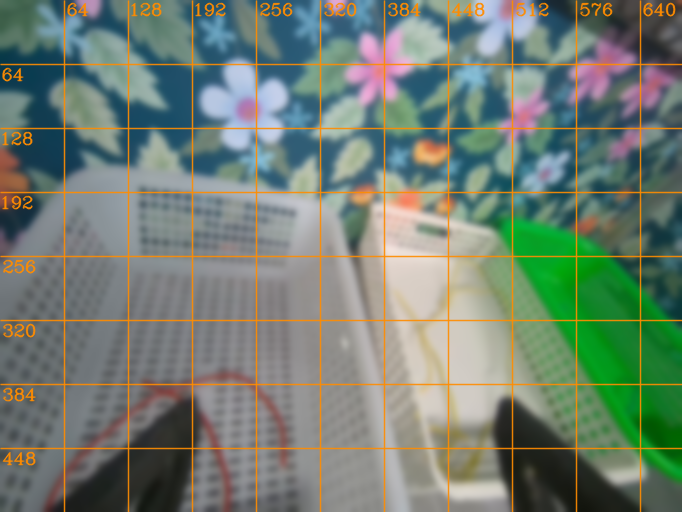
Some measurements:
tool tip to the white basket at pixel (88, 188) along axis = 20.8 cm
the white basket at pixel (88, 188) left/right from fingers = 24.2 cm to the left
